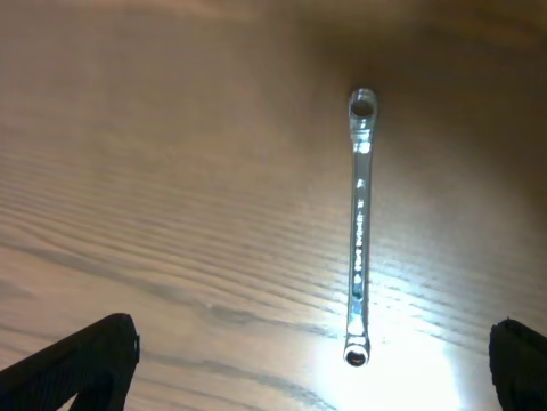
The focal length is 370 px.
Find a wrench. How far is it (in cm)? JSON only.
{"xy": [364, 102], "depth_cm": 21.8}
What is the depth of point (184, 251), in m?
0.256
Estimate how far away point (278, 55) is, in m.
0.230
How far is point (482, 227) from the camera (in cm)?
21.4
